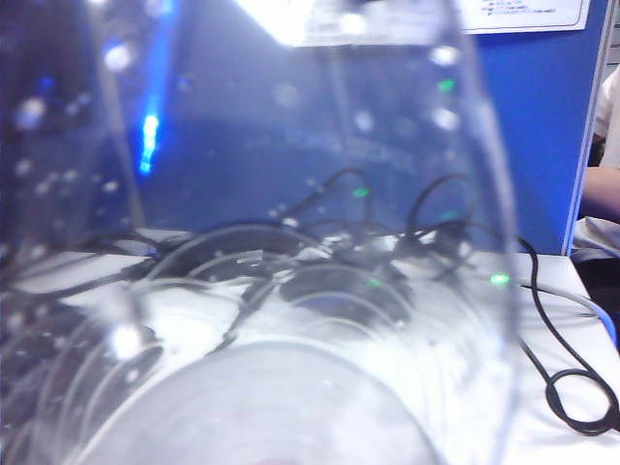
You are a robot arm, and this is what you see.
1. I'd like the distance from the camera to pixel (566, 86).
Maybe 37.1 cm.
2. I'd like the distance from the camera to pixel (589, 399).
Maybe 27.2 cm.
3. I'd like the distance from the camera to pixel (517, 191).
Maybe 42.1 cm.
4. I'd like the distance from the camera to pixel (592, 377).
Maybe 28.4 cm.
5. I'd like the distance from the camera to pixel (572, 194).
Maybe 39.8 cm.
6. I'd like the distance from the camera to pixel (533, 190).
Maybe 41.2 cm.
